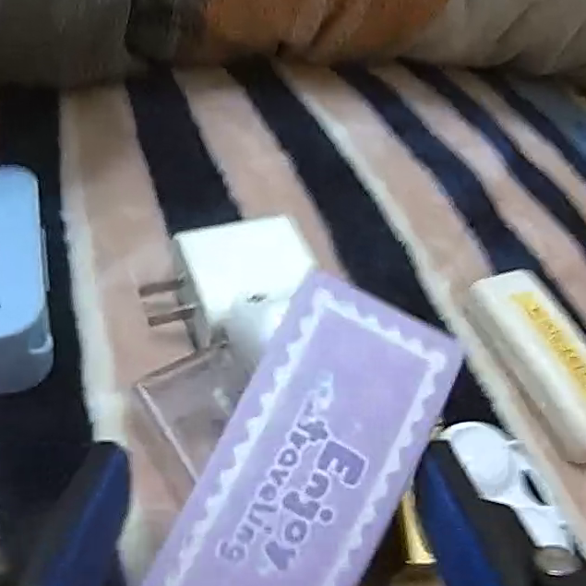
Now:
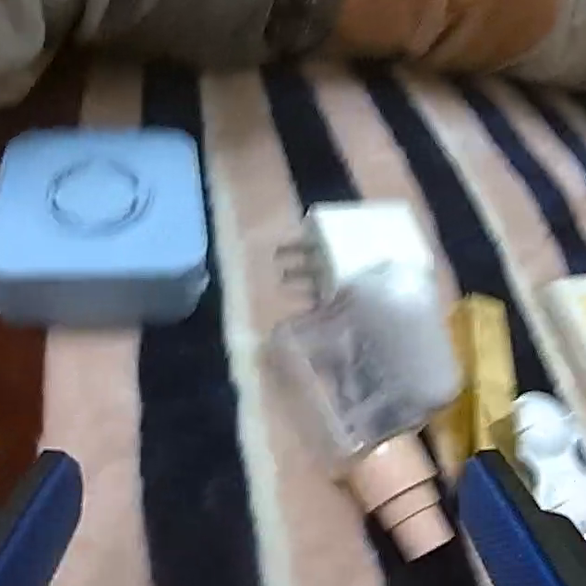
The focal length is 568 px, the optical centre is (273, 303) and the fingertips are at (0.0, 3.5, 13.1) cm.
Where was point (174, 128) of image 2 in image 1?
[12, 165]
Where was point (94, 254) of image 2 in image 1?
out of view
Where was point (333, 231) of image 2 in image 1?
[198, 260]
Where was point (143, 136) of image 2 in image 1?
out of view
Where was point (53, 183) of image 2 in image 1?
out of view
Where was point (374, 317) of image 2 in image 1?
[253, 358]
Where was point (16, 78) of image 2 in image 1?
out of view
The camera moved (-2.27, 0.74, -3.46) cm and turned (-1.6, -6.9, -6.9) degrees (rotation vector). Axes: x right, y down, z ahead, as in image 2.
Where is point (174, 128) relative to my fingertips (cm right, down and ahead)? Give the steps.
In image 1: (12, 165)
Lens distortion: too large to triangulate
Depth by eye ~ 27.8 cm
Right of the camera ~ -5.0 cm
Down from the camera ~ -8.9 cm
Offset = (right, down, depth) - fingertips = (-5.0, -8.9, 27.8) - (0.0, 3.5, 13.1) = (-5.0, -12.4, 14.7) cm
Between the fingers? no
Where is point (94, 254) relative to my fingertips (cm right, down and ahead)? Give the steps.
In image 1: out of view, so can't triangulate
Depth by eye ~ 18.3 cm
Right of the camera ~ -6.0 cm
Down from the camera ~ -1.6 cm
Offset = (right, down, depth) - fingertips = (-6.0, -1.6, 18.3) - (0.0, 3.5, 13.1) = (-6.0, -5.1, 5.2) cm
Between the fingers? no
